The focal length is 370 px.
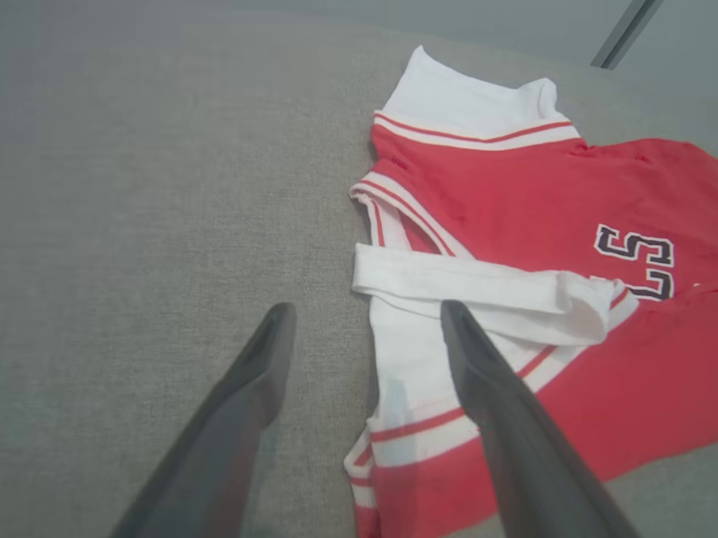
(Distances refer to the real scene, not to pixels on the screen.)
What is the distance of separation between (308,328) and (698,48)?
1.00 meters

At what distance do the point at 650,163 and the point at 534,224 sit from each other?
0.13m

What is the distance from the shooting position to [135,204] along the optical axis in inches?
7.33

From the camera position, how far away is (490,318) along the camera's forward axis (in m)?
0.17

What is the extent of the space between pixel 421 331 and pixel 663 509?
0.480 ft

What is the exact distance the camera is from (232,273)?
0.17m

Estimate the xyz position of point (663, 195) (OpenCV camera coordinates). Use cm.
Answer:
(22.2, -5.4, 25.5)

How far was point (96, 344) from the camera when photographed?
150 mm

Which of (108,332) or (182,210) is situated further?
(182,210)

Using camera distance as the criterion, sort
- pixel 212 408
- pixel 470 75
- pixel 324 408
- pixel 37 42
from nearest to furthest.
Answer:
1. pixel 212 408
2. pixel 324 408
3. pixel 37 42
4. pixel 470 75

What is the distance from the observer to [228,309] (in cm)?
16.6

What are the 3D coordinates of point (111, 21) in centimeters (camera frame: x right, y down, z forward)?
(-18.9, -18.9, 28.5)

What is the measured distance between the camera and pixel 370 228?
0.660 feet

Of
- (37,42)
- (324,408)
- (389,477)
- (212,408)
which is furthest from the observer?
(37,42)

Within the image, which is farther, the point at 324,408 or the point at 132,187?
the point at 132,187

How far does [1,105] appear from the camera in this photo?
21.4 centimetres

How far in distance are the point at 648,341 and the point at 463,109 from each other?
0.637ft

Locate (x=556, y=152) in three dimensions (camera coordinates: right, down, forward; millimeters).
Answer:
(139, -82, 254)

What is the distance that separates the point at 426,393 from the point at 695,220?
0.26 meters

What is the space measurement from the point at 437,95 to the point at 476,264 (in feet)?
0.53

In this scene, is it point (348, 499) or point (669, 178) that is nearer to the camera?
point (348, 499)

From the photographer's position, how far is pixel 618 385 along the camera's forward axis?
0.17 m

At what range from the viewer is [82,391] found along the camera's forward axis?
141 mm
